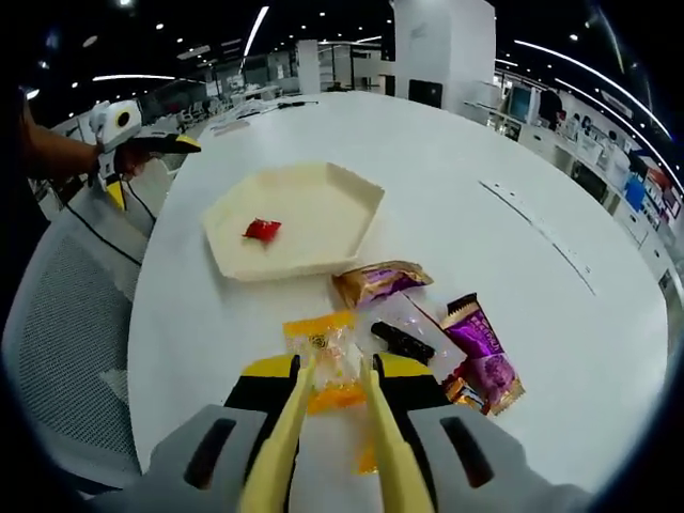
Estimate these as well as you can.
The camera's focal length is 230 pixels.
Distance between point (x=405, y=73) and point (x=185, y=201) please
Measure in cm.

331.3

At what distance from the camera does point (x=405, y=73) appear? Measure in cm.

223.0

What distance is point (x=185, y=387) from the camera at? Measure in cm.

13.6

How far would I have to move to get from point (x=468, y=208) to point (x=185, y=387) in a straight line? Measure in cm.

39.5

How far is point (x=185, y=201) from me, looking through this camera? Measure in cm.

34.4

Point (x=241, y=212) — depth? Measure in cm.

27.9

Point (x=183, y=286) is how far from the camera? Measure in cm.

21.0

